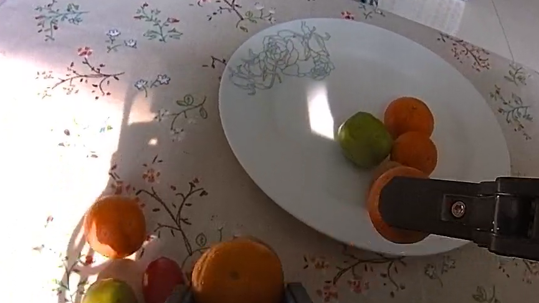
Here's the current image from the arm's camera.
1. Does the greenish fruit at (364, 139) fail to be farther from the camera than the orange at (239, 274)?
no
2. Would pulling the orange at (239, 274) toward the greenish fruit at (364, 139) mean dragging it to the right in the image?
yes
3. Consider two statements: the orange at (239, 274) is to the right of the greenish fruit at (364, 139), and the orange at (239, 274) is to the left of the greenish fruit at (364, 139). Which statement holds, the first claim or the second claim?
the second claim
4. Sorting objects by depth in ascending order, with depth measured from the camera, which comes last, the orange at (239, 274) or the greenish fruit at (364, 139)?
the greenish fruit
